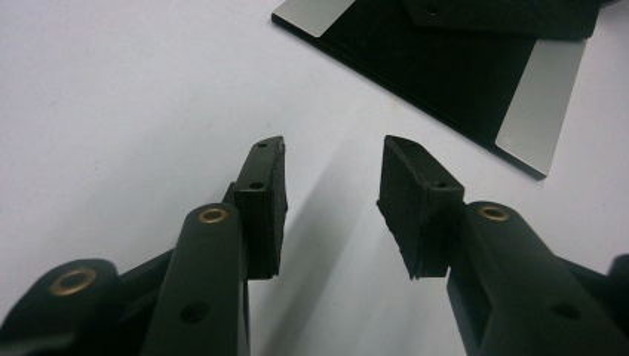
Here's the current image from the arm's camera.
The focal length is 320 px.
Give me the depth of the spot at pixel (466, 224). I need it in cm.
Depth: 7.4 centimeters.
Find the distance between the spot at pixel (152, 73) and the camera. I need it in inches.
It's about 5.9 inches away.
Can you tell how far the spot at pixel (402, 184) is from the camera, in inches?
The spot at pixel (402, 184) sits about 3.6 inches away.
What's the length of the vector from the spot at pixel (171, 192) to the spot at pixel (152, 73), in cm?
Straight line: 6.2 centimeters.
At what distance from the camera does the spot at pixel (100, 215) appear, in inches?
4.7 inches, roughly.
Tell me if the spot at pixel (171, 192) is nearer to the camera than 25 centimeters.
yes
